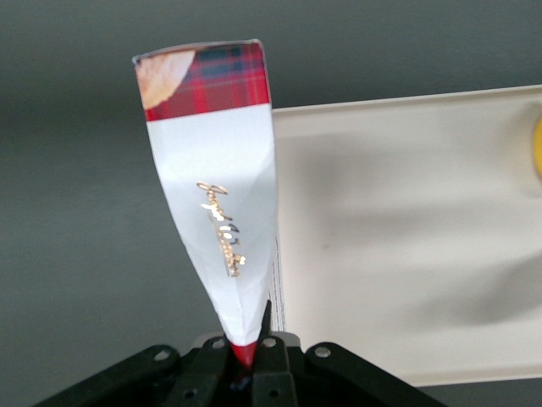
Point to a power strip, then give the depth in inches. I'd need a view that shows the power strip, and this one doesn't.
Under 30 inches from the camera, the grey table at x=76, y=253? Return a boolean. true
